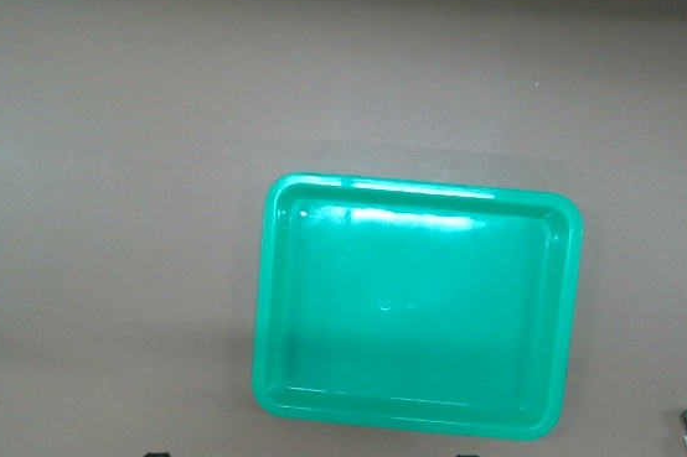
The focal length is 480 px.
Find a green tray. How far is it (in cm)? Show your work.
Pixel: (417, 300)
Edge pixels: (259, 292), (572, 319)
Apparent span = sqrt((572 - 259)**2 + (319 - 292)**2) = 314 px
Real span ~ 32.9 cm
Depth = focal length * real span / apparent span = 480 * 32.9 / 314 = 50.3 cm
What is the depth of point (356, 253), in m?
0.533
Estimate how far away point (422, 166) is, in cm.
52.3
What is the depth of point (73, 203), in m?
0.542
